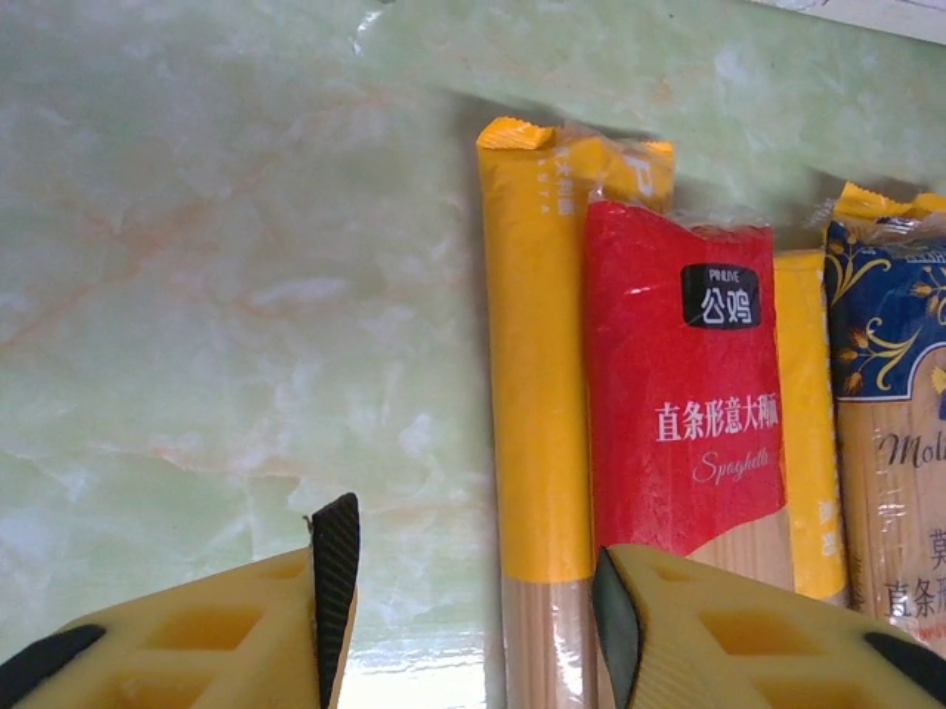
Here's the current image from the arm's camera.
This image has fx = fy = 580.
**Question:** Horizontally in the image, which side of the gripper is the red spaghetti bag at pixel x=680, y=384 on?
**Answer:** Right.

**Question:** Can you tell me if the red spaghetti bag at pixel x=680, y=384 is right or left of the yellow spaghetti pack at pixel x=532, y=370 in this shot?
**Answer:** Right.

